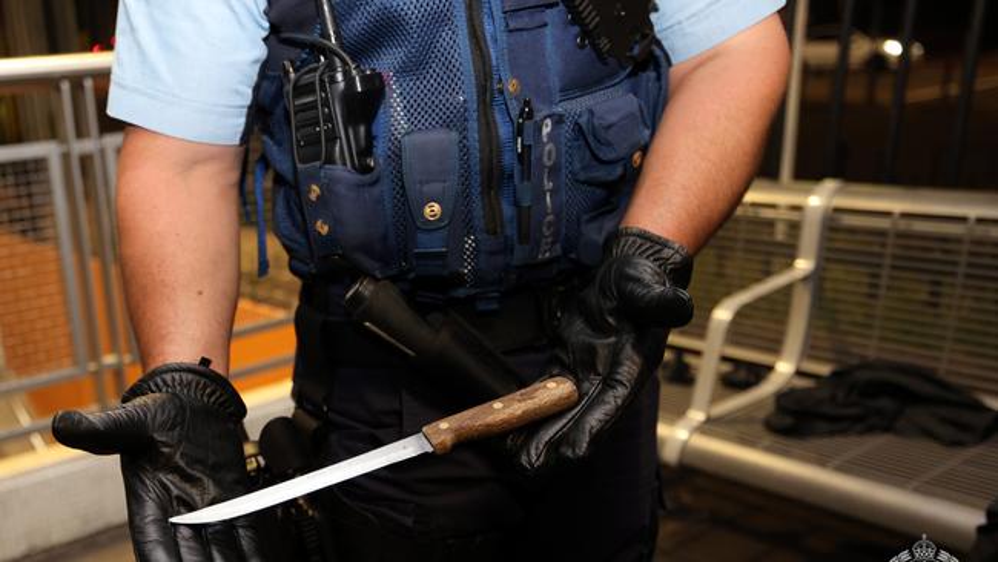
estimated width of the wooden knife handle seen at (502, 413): 2 centimeters.
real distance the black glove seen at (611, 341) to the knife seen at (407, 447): 16 centimeters.
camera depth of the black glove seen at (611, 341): 100 centimeters.
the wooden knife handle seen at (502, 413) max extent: 10 centimeters.
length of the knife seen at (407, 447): 28 centimeters.
